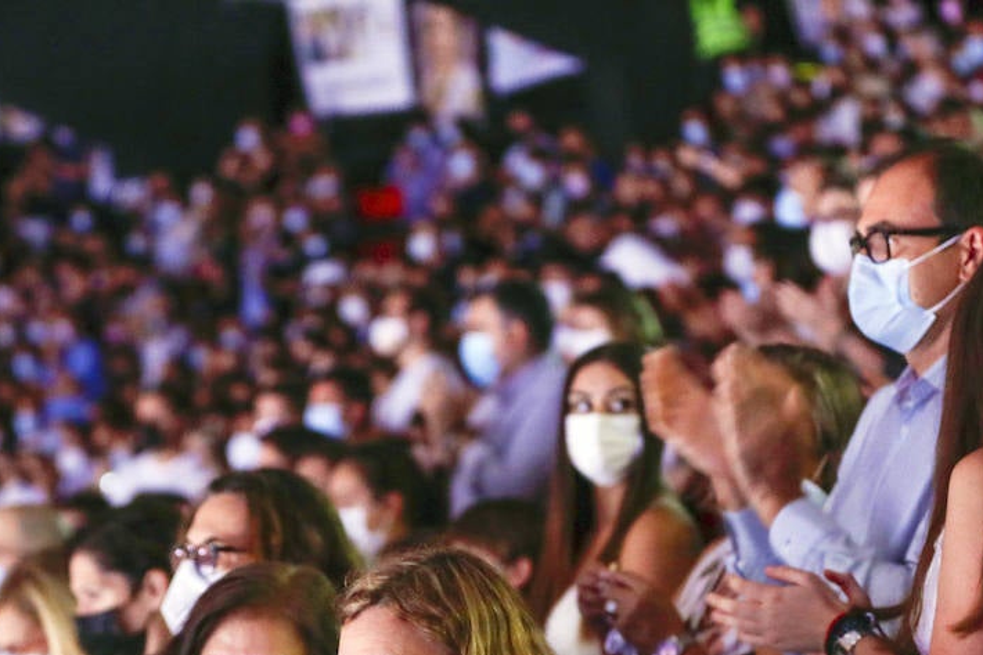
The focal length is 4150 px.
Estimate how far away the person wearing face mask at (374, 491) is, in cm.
955.5
